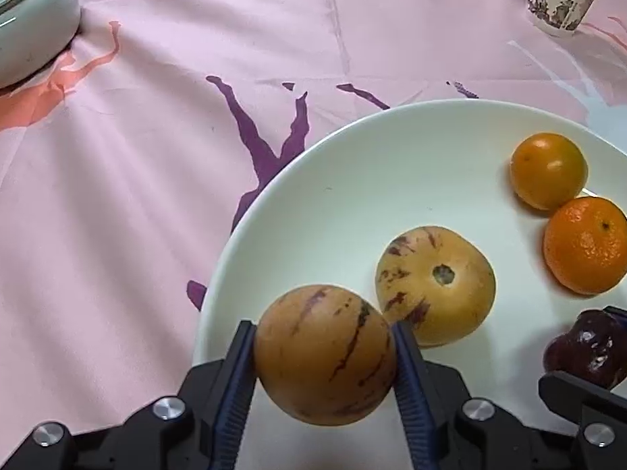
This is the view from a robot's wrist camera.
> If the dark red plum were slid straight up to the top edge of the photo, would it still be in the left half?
no
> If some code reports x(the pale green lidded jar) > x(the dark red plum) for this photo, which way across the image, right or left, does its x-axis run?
left
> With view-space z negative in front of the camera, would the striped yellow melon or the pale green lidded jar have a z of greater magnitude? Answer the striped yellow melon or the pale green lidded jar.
the pale green lidded jar
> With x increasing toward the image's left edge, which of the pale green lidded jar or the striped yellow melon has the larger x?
the pale green lidded jar
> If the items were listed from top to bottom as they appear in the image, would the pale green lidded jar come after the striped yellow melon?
no
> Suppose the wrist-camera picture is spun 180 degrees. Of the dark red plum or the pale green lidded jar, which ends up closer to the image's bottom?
the pale green lidded jar
